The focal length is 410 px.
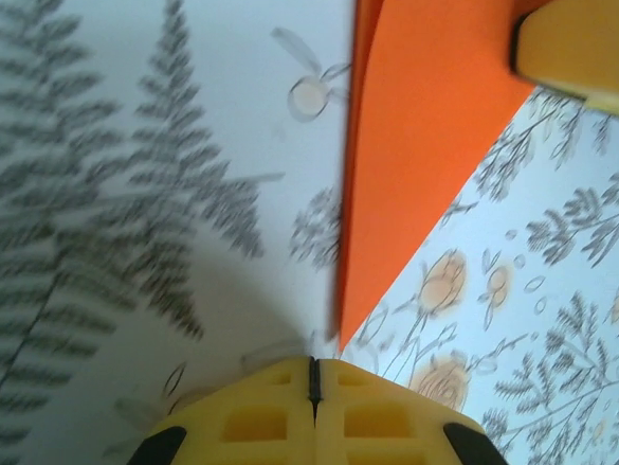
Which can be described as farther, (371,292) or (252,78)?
(371,292)

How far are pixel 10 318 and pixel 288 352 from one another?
0.173 feet

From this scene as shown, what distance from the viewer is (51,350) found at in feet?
0.217

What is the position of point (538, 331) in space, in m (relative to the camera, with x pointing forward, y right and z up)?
(0.152, 0.084, -0.036)

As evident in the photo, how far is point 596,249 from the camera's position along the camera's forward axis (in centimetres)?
16.4

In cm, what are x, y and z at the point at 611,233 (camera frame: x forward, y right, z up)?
(16.8, 12.3, 0.0)

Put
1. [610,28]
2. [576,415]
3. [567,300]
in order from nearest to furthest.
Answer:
[610,28]
[567,300]
[576,415]

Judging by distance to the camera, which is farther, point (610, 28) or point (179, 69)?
point (610, 28)

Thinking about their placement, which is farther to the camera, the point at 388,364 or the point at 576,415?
the point at 576,415

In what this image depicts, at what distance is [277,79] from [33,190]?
4.5 cm

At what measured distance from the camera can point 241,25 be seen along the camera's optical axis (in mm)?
72

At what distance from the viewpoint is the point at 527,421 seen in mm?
163

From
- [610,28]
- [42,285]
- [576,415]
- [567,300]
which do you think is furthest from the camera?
[576,415]

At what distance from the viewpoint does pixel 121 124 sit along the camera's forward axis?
0.065 meters

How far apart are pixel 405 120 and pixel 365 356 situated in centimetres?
5.9

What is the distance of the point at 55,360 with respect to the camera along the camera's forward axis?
6.7cm

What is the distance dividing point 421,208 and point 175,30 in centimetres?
6.8

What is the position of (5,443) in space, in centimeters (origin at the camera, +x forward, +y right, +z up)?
(6.5, -4.9, -3.4)

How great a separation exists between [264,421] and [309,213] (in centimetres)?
4.1

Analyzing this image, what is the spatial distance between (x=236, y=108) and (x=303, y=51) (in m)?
0.018

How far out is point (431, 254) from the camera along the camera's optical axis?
0.111m

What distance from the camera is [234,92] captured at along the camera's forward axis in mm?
73

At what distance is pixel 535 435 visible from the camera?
0.170 metres
